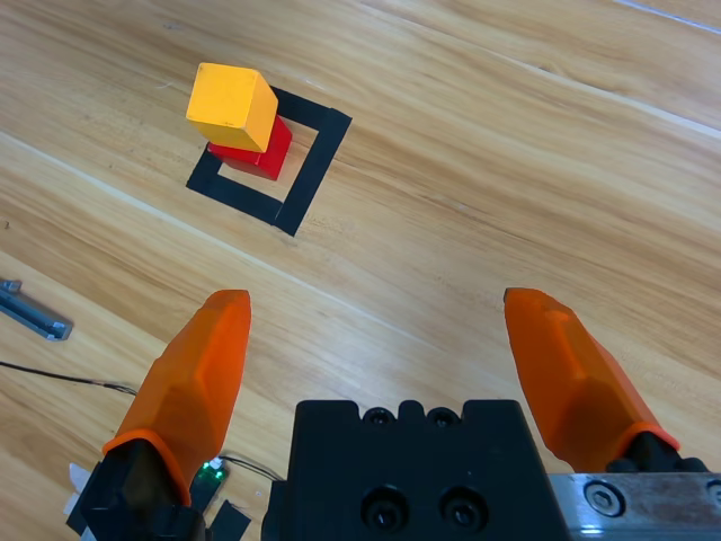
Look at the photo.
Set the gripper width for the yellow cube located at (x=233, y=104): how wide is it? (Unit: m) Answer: approximately 0.053 m
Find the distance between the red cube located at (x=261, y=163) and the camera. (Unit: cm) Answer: approximately 31.3 cm
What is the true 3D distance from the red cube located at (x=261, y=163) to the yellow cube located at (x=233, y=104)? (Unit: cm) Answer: approximately 5.2 cm
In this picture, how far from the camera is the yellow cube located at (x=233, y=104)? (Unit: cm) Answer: approximately 26.7 cm
